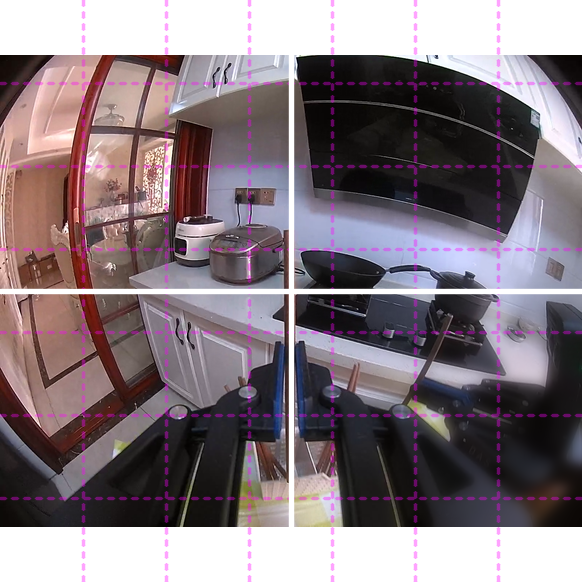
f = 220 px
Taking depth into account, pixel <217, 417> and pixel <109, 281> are 1264 millimeters apart.
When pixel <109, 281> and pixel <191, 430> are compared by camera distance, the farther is pixel <109, 281>.
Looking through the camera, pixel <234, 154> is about 1094 millimeters away.
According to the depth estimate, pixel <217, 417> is 64 millimeters from the camera.
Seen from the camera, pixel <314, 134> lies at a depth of 685 millimeters.
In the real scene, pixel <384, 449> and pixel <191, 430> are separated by 68 millimeters, point to point.
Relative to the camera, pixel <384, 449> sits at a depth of 60 millimeters.
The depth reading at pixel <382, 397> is 568 millimeters.
